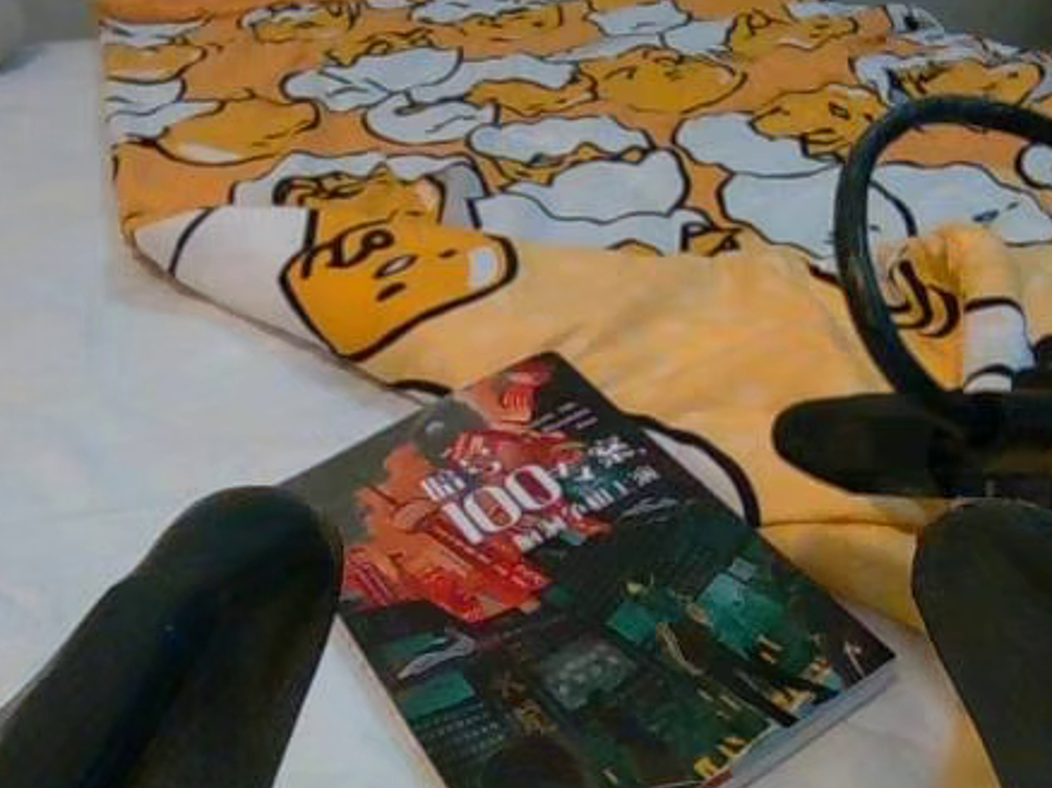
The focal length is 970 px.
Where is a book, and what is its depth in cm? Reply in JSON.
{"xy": [596, 654], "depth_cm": 30.5}
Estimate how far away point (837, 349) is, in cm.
39.7
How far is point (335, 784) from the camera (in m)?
0.284
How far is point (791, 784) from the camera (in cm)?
27.9
